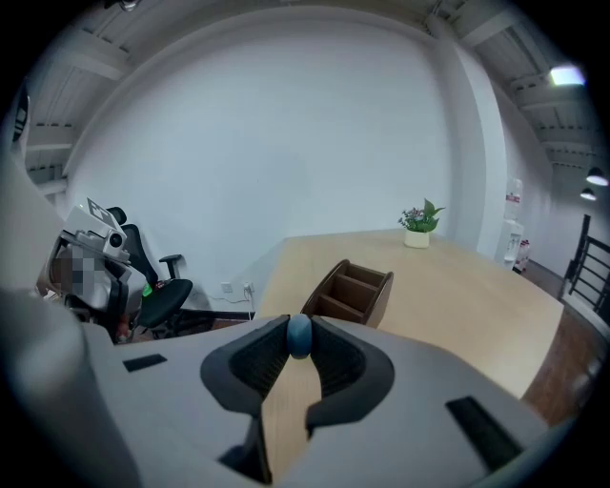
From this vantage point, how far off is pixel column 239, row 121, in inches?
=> about 25.5 inches
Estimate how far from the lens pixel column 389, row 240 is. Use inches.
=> about 25.2 inches
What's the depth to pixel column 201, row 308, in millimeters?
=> about 1122 millimeters
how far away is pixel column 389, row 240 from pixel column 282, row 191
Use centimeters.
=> about 62.4 centimeters
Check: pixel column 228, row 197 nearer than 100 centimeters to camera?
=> yes
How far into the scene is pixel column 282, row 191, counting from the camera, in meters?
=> about 0.787 meters
